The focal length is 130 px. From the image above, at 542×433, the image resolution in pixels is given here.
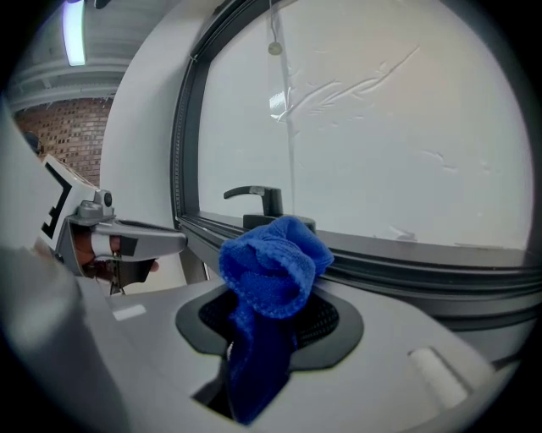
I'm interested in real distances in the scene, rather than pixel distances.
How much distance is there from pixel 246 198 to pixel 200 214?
21.1cm

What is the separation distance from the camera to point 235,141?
27.3cm

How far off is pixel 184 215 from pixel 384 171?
528 mm

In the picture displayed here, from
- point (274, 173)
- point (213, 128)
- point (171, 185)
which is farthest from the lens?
point (171, 185)

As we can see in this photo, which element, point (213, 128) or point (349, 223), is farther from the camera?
point (213, 128)

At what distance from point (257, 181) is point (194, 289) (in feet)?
0.678

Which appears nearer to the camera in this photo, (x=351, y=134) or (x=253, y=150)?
(x=351, y=134)

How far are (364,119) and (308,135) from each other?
78mm

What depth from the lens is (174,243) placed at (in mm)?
127

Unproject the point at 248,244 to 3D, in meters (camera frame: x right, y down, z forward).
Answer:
(-0.014, 0.018, 0.075)

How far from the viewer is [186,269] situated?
1.579ft

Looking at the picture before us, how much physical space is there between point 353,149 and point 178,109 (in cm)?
62.3

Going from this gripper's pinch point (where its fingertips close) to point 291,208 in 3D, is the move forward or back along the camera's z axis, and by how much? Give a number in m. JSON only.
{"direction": "forward", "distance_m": 0.093}

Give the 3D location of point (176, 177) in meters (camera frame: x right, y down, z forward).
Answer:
(-0.333, -0.133, 0.383)

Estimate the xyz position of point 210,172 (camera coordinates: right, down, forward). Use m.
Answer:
(-0.190, -0.134, 0.369)

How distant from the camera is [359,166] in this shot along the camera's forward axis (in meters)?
0.130

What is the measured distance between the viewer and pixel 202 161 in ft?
1.318

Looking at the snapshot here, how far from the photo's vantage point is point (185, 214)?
1.351 feet

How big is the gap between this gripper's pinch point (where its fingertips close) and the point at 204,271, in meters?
0.564

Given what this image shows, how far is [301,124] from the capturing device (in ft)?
0.550

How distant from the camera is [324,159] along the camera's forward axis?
0.514 feet

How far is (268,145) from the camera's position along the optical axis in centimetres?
21.2

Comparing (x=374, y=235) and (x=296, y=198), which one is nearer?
(x=374, y=235)

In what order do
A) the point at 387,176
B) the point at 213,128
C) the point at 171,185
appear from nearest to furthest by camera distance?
the point at 387,176, the point at 213,128, the point at 171,185

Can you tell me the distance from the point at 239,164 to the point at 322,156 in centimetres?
18.3

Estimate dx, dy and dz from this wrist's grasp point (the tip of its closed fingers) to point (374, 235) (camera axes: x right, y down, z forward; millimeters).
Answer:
(131, -28, 22)

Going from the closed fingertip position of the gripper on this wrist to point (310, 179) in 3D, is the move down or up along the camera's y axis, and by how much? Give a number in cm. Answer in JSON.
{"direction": "up", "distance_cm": 10.3}
